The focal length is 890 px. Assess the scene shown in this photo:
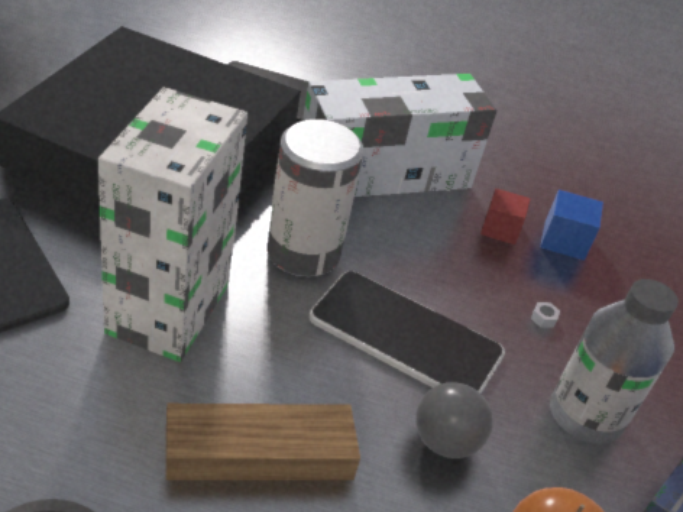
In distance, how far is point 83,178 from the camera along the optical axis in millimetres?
773

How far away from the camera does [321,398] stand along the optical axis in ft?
2.218

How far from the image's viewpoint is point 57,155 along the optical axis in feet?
2.526

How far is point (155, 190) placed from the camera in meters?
0.572

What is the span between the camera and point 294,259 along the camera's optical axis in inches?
29.63

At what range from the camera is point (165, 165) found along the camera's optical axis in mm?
574

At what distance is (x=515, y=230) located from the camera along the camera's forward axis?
835 millimetres

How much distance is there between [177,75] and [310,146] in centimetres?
23.5

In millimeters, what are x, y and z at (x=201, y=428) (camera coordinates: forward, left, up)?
(604, 96, -119)

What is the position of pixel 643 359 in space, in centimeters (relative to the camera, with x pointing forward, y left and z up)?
(62.9, -19.9, -6.9)

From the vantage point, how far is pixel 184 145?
59.3 cm

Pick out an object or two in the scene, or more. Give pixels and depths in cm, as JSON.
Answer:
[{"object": "phone", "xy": [0, 265], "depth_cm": 70.9}, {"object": "block", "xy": [505, 216], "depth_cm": 82.8}, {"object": "box", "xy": [170, 220], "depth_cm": 58.5}]
